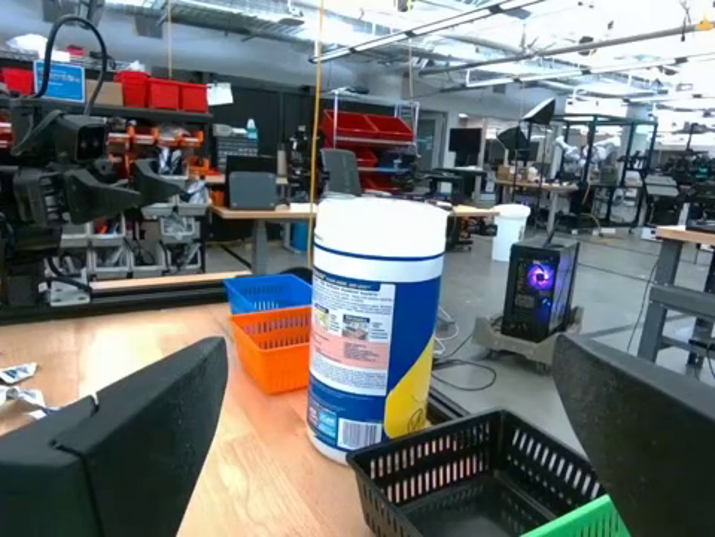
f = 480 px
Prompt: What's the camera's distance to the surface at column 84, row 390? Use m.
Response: I'd estimate 0.531 m.

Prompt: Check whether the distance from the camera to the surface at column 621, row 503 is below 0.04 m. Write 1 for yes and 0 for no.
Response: 0

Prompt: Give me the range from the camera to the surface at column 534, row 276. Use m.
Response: About 2.351 m from the camera.

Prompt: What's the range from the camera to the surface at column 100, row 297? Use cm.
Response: It's about 81.3 cm away.

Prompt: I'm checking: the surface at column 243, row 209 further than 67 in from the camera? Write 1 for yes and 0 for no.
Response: 1

